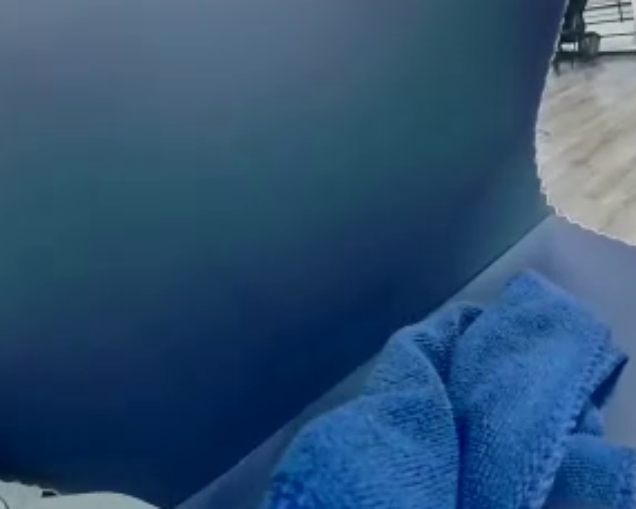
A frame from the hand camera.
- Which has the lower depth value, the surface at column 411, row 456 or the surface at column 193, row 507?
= surface at column 411, row 456
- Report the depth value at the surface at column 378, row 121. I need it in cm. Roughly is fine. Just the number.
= 16
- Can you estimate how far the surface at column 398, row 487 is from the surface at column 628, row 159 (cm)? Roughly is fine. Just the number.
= 147
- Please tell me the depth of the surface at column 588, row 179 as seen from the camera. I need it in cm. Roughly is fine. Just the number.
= 94
